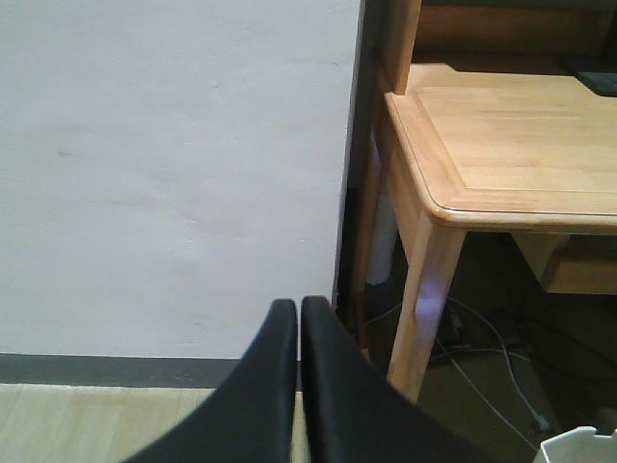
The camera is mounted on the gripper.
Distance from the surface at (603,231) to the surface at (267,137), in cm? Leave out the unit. 47.8
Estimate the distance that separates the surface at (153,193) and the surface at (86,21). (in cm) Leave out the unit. 28.8
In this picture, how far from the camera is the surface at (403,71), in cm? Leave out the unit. 71.5
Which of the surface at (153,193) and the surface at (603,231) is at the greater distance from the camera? surface at (153,193)
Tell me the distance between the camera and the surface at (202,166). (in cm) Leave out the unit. 79.8
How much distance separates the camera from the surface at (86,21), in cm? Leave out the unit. 66.1
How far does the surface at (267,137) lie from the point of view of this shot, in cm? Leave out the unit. 76.8
